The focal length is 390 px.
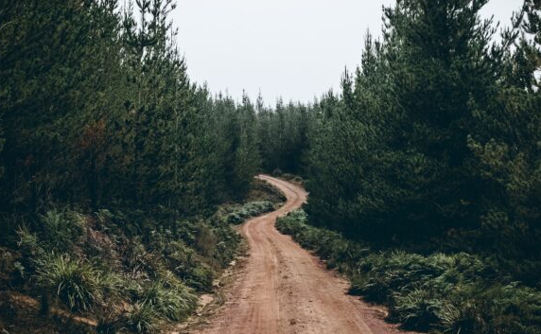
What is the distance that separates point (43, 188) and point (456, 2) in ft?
52.0

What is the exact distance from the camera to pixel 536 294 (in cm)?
907

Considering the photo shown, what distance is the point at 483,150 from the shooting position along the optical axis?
12.5m

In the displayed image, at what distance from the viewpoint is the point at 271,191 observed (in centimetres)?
5920

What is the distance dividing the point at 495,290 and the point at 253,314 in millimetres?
6447

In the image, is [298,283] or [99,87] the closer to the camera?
[99,87]

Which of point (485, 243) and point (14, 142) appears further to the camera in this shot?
point (485, 243)

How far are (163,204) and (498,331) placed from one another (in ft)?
46.4

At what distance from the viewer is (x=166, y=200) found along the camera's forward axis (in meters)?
17.7

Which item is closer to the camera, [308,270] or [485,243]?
[485,243]

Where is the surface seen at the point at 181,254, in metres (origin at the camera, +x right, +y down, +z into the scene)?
(-3.58, 3.53, 15.77)

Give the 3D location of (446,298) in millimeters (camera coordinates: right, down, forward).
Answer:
(4762, 3551, 10546)

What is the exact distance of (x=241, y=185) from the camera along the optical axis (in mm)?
48613

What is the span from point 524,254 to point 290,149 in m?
66.0

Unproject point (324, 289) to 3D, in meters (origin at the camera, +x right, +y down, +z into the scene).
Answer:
(1.99, 4.47, 14.36)

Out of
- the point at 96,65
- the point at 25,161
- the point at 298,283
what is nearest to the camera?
the point at 25,161

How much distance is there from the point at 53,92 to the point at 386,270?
39.4 feet

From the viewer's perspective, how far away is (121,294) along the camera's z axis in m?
10.8

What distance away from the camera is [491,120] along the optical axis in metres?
12.5

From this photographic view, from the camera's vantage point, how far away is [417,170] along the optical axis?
14.4m

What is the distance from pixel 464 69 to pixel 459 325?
30.6ft

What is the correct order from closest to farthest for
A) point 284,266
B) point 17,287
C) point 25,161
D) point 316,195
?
1. point 17,287
2. point 25,161
3. point 284,266
4. point 316,195

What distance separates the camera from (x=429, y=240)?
15270 millimetres
